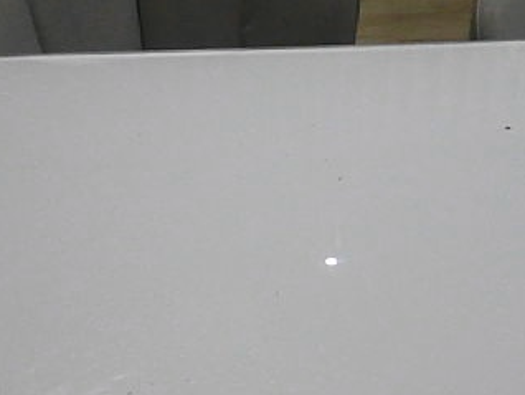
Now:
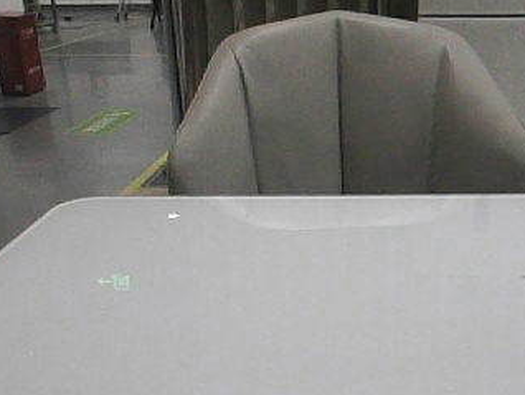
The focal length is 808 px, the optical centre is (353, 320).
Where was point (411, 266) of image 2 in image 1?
[217, 168]
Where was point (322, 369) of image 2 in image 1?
[112, 338]
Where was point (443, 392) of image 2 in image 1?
[250, 362]
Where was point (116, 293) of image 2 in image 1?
out of view
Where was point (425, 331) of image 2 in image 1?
[231, 269]
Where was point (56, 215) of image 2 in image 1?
out of view
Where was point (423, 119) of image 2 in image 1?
out of view
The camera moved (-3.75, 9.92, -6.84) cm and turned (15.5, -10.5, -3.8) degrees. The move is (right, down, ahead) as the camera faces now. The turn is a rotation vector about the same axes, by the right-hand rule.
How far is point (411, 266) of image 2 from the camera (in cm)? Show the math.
Match in image 1: (217, 168)
Lens distortion: small
With the camera's turn undone = (217, 168) rotated by (-15.5, 10.5, 3.8) degrees = (371, 386)
Parallax in y = 386 - 266 = 120 px
Pixels from centre = 386 - 320 = 66 px
Depth = (focal length * move down - pixels from centre * move ahead) / parallax = (808 * 9.92 - 66 * (-6.84)) / 120 = (8015.36 - (-451.44)) / 120 = 8466.8 / 120 = 70.6 cm
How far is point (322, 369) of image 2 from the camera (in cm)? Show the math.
Match in image 1: (112, 338)
Lens distortion: small
With the camera's turn undone = (112, 338) rotated by (-15.5, 10.5, 3.8) degrees = (253, 547)
Parallax in y = 547 - 369 = 178 px
Pixels from centre = 547 - 320 = 227 px
Depth = (focal length * move down - pixels from centre * move ahead) / parallax = (808 * 9.92 - 227 * (-6.84)) / 178 = (8015.36 - (-1552.68)) / 178 = 9568.04 / 178 = 53.8 cm
